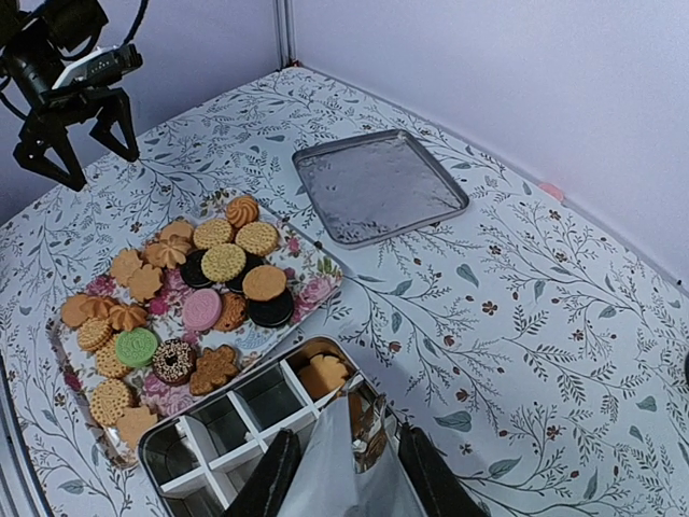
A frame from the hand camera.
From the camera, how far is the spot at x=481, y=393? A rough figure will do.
Depth: 0.30 m.
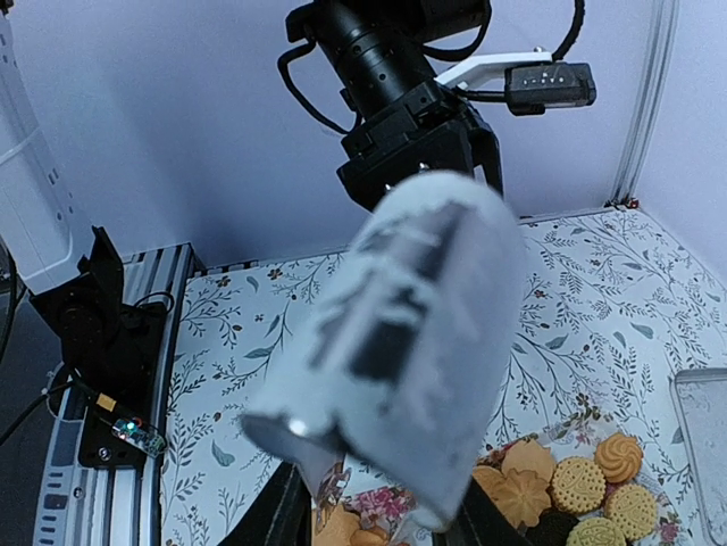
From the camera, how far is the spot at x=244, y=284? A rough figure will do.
Depth: 0.43 m.
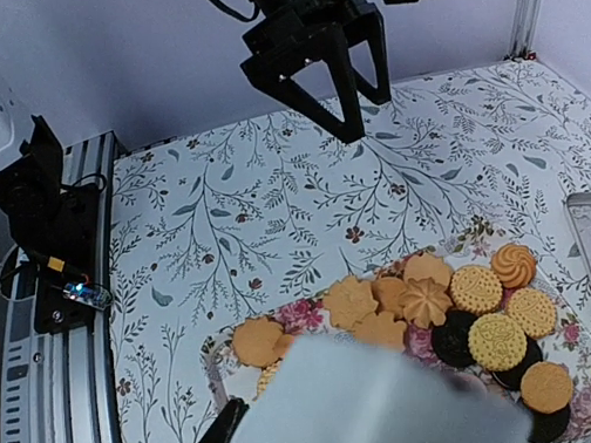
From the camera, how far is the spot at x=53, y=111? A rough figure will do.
Depth: 0.49 m.
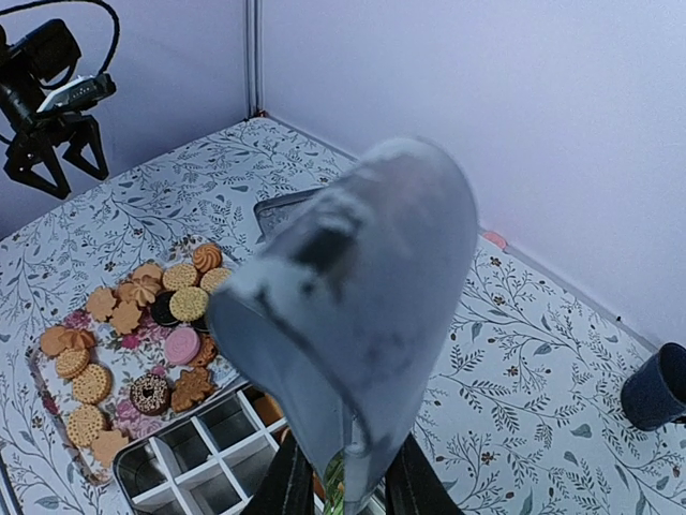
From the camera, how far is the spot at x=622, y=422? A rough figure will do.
Depth: 0.33 m.
